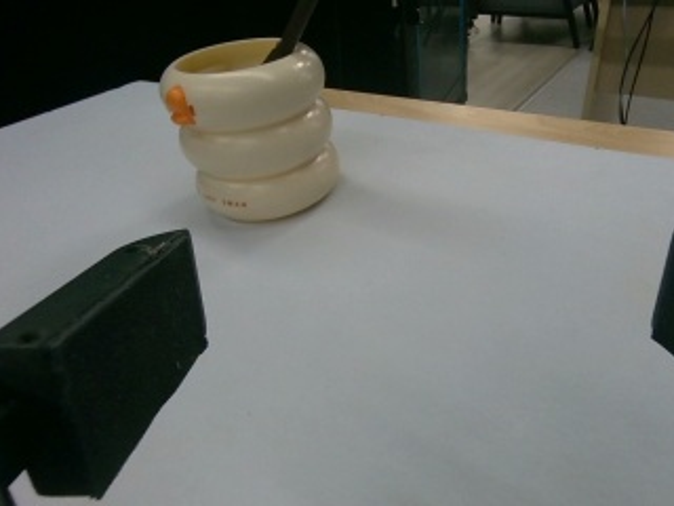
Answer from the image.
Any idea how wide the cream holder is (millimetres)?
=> 98
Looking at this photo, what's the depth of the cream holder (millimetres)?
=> 275
